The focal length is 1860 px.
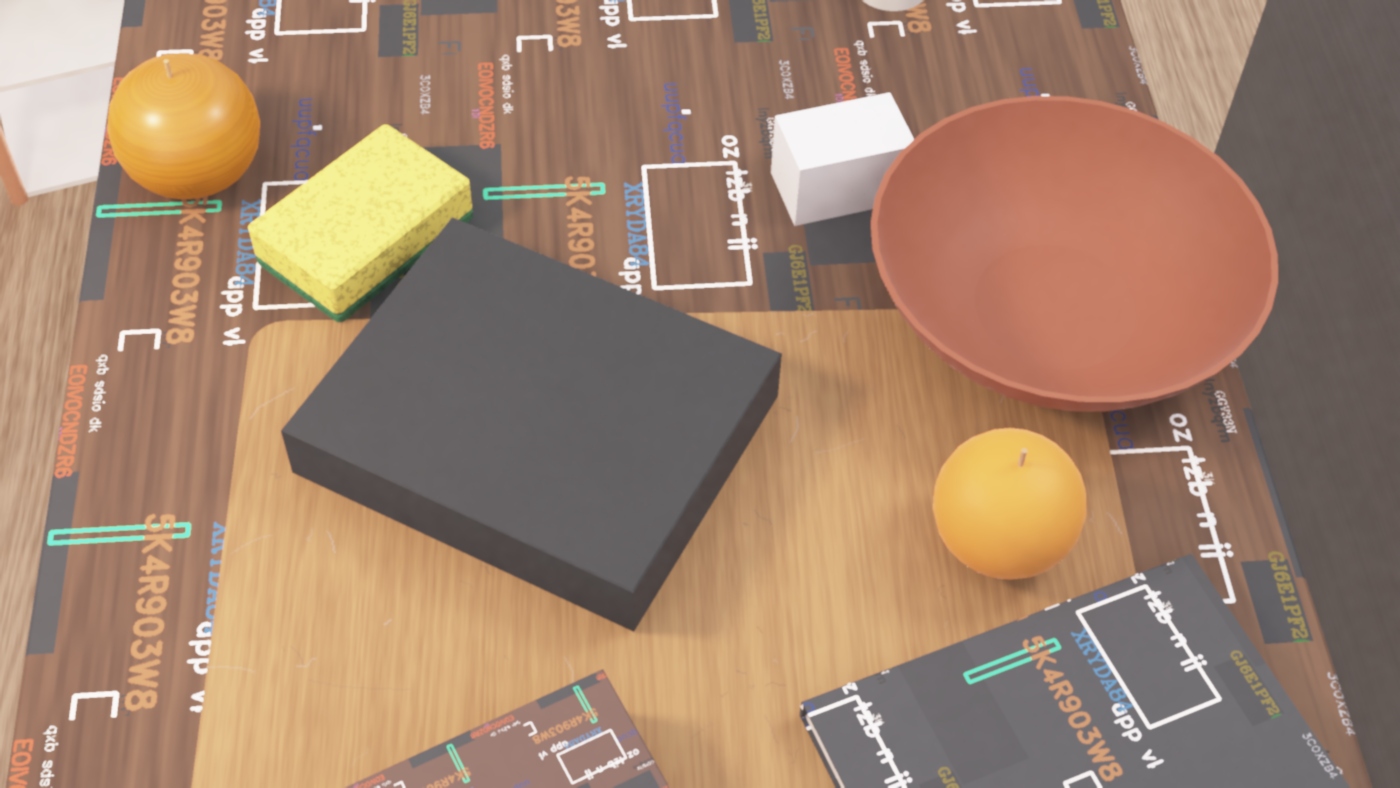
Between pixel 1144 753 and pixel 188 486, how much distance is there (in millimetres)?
431

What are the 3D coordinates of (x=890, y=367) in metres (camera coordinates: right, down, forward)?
(0.091, -0.013, 0.883)

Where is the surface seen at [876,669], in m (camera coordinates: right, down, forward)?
(0.075, 0.117, 0.787)

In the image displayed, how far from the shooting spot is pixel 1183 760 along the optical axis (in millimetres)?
750

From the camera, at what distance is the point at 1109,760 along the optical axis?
29.51 inches

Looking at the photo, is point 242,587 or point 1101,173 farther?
point 1101,173

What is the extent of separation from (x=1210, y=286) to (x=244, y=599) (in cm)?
47.1

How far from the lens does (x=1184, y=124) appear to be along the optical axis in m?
1.967

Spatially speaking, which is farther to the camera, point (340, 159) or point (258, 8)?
point (258, 8)

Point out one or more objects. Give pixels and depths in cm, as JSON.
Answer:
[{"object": "bowl", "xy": [1073, 252], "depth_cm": 92.4}, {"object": "block", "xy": [836, 156], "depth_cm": 90.9}]

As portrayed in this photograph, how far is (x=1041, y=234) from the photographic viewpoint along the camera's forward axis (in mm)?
929

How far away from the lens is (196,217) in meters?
0.931

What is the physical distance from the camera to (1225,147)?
174.9cm

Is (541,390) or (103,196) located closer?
(541,390)

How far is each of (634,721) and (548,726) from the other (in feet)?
0.178

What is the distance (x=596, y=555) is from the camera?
0.777 meters

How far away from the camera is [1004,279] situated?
0.912 meters

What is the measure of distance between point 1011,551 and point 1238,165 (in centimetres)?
104.8
